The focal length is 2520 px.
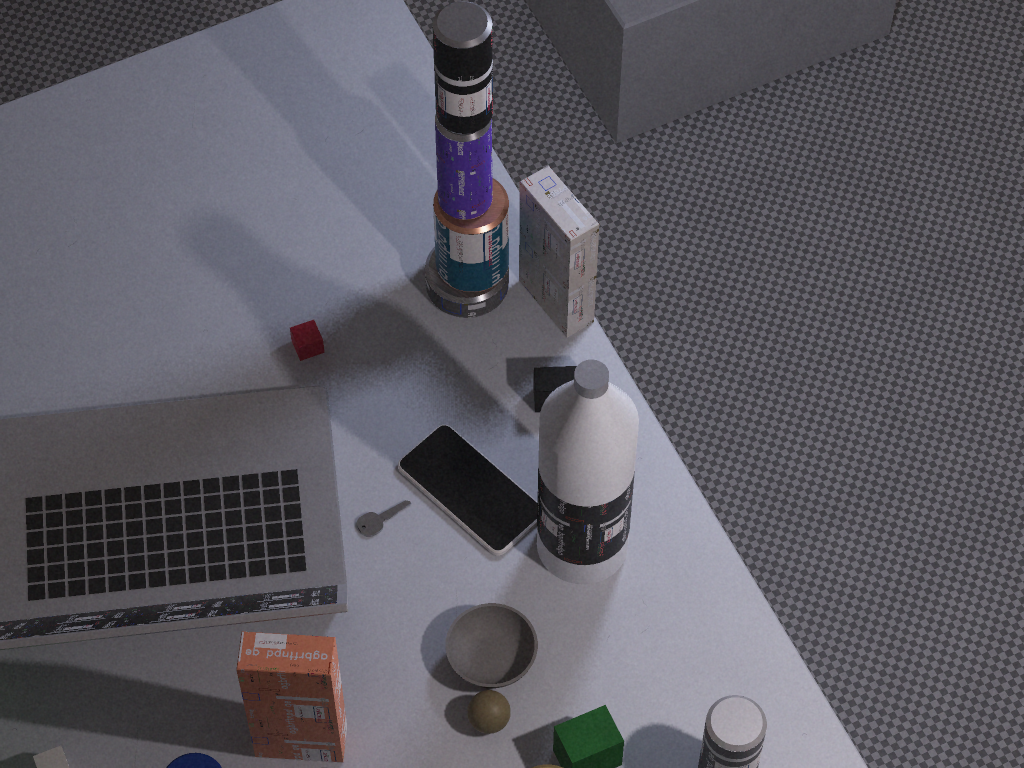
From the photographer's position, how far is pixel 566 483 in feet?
7.357

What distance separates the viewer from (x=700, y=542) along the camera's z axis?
2.425 meters

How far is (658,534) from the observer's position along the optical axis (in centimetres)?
243.0

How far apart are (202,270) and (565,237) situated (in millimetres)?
412

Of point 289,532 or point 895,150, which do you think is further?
point 895,150

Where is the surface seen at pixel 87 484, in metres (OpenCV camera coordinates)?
(-0.412, 0.097, 2.444)

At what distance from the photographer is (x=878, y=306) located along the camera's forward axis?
339.8 cm

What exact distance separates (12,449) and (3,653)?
0.214 metres

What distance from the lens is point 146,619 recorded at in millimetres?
2219

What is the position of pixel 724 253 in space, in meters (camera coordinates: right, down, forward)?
(0.290, -0.178, 3.443)

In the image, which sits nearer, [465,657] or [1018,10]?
[465,657]

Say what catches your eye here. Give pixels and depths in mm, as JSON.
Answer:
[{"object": "ball", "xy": [489, 711], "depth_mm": 2292}, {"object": "bowl", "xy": [491, 645], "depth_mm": 2364}]

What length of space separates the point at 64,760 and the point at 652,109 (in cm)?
154.7

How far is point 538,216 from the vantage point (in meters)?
2.439

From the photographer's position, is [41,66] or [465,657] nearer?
[465,657]

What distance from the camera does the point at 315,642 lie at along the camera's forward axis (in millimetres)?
2160

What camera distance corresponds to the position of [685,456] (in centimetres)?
327.7

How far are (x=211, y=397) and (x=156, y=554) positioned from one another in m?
0.180
